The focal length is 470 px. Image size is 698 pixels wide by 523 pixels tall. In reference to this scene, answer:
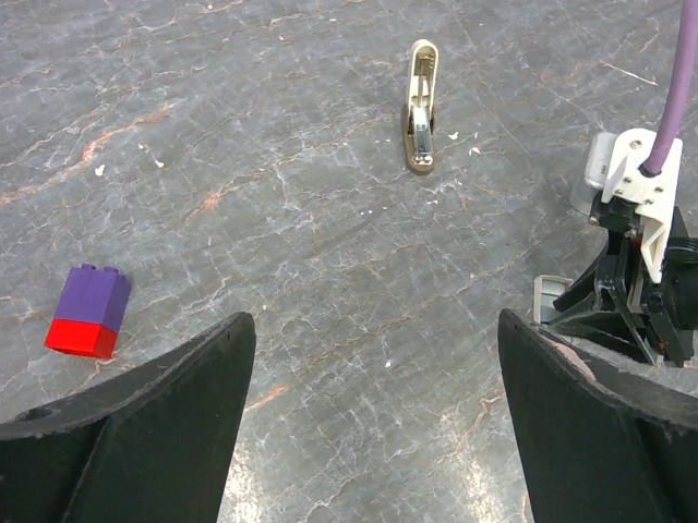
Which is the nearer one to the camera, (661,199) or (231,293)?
(661,199)

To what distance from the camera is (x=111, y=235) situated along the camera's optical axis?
0.387 metres

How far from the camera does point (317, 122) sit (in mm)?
441

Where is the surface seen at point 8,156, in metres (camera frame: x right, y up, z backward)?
(-0.280, 0.087, -0.405)

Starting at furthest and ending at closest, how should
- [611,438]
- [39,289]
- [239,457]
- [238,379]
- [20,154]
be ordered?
[20,154] > [39,289] > [239,457] > [238,379] > [611,438]

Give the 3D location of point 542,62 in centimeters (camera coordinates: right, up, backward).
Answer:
(20.8, 21.3, -49.1)

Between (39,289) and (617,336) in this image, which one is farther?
(39,289)

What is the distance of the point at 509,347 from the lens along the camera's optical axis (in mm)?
132

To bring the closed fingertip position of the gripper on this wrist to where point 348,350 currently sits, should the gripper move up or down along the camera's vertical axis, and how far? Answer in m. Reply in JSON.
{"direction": "down", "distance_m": 0.050}

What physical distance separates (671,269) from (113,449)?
0.288 metres

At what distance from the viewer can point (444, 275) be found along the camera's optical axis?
396 mm

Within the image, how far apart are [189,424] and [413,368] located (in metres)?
0.284

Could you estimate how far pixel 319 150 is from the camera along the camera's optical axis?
0.430 metres

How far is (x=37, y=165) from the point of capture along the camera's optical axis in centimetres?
40.4

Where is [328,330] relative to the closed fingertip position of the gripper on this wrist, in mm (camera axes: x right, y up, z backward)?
(-23, -35, -223)

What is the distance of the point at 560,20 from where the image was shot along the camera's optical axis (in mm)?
515

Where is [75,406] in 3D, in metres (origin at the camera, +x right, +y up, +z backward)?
(-0.045, -0.024, -0.081)

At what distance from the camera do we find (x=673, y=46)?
20.36 inches

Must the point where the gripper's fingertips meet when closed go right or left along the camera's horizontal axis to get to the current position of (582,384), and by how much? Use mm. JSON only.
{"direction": "right", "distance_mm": 36}

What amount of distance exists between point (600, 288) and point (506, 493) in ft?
0.575

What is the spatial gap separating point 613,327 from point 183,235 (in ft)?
1.085

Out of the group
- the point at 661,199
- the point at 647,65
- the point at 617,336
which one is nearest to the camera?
the point at 661,199

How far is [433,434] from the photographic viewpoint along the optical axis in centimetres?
35.0

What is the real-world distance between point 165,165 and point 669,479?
0.421 metres

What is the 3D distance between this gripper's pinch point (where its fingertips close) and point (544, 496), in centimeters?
6.7

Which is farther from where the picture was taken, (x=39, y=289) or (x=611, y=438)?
(x=39, y=289)

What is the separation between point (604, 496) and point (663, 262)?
0.224 m
